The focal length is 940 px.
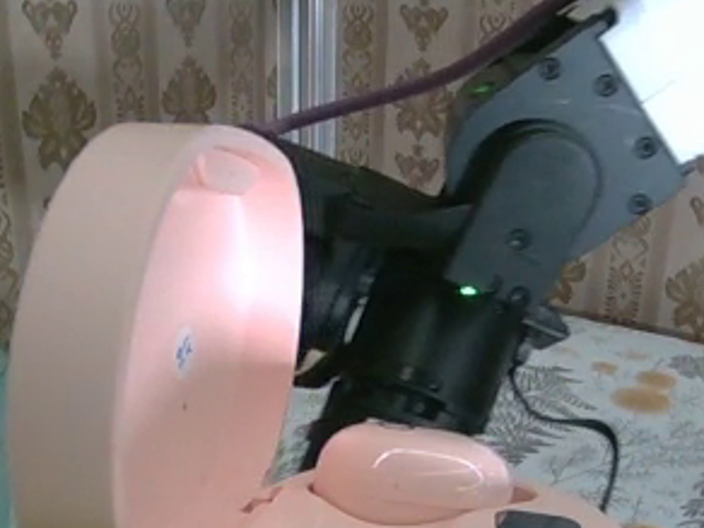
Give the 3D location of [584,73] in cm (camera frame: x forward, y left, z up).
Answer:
(27.4, -6.8, 5.5)

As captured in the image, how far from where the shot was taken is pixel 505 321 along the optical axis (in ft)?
1.031

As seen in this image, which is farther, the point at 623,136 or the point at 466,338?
the point at 466,338

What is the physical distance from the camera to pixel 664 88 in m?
0.276

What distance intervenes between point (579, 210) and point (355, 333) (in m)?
0.091

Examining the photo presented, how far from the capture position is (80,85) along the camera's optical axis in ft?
2.344

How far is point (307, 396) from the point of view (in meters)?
0.633

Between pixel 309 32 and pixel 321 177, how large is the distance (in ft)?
2.052

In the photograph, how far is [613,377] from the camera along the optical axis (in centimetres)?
67.5

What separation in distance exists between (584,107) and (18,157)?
0.498 m

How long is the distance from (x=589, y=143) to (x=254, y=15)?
643 millimetres

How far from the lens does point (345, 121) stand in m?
0.932

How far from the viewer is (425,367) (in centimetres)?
30.6

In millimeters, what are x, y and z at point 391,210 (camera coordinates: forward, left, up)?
(303, -13, 17)

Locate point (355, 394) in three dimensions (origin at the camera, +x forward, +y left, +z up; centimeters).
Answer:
(31.3, -0.1, -4.4)

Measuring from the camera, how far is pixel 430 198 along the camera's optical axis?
0.323 meters

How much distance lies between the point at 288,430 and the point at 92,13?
0.346m

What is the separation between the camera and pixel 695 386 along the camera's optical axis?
0.658 metres

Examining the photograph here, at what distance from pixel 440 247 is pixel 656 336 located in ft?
1.678
